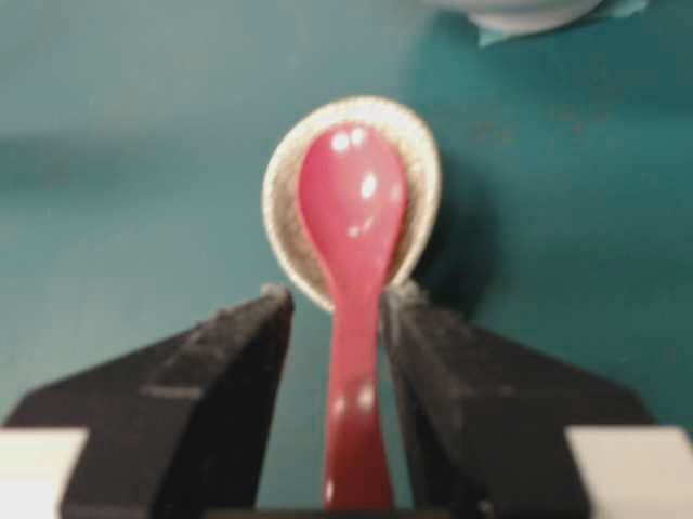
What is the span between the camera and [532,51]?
0.268m

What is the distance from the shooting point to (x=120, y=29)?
15.81 inches

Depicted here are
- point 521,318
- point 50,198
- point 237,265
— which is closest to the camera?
point 521,318

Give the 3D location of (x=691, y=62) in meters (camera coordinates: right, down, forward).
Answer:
(0.120, -0.072, 0.242)

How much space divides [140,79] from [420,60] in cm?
15.8

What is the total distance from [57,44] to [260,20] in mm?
144

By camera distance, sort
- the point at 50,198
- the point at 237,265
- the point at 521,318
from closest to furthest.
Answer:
the point at 521,318 → the point at 237,265 → the point at 50,198

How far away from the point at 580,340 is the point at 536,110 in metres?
0.093

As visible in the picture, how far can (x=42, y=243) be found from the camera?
323 millimetres

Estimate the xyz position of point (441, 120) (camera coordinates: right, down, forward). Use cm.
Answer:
(3.9, -5.8, 27.4)

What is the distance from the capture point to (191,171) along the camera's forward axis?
0.314m

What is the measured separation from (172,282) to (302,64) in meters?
0.120

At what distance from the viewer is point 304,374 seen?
235 millimetres

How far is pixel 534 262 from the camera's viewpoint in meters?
0.230

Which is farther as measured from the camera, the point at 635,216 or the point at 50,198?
the point at 50,198

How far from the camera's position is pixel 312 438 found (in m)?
0.223

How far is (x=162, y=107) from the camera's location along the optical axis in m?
0.348

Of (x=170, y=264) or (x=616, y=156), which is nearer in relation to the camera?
(x=616, y=156)

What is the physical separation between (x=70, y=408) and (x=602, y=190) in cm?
19.5

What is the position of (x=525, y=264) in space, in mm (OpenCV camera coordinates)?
(60, -2, 230)

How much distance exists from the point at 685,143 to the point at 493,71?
0.077 metres

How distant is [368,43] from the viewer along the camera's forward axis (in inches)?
12.25
